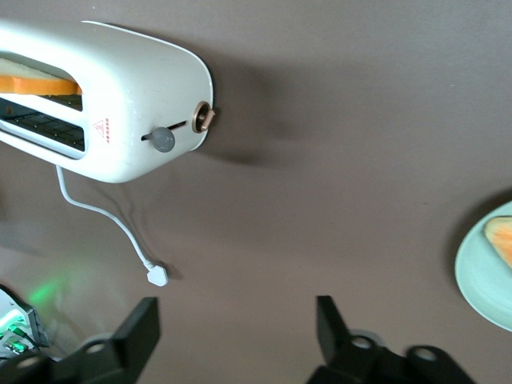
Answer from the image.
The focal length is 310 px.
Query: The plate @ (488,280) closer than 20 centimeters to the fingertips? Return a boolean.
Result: false
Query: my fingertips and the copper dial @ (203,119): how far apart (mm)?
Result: Around 267 millimeters to the copper dial @ (203,119).
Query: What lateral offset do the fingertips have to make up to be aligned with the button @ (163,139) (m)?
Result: Close to 0.080 meters left.
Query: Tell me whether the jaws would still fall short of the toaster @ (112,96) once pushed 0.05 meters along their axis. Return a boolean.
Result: true
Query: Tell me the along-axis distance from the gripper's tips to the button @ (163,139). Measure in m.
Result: Close to 0.142 meters.
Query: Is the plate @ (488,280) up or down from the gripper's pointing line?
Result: In the tool frame, the vertical direction toward the plate @ (488,280) is down.
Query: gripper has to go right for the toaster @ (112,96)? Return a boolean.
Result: false
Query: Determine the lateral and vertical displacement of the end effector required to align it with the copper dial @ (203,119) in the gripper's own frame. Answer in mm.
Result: You'd move 59 millimeters left and 113 millimeters up.
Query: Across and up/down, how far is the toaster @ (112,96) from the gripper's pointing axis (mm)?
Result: Move the gripper 118 millimeters left and 121 millimeters up.
